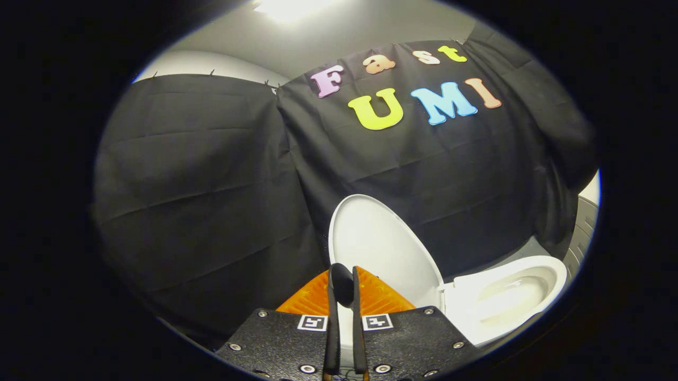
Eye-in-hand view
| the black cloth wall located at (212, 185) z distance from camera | 61.3 centimetres |
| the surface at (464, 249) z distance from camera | 87.7 centimetres |
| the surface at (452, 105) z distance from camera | 75.7 centimetres |
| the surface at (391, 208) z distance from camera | 96.9 centimetres |
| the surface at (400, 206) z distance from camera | 95.3 centimetres |
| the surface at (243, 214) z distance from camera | 71.9 centimetres |
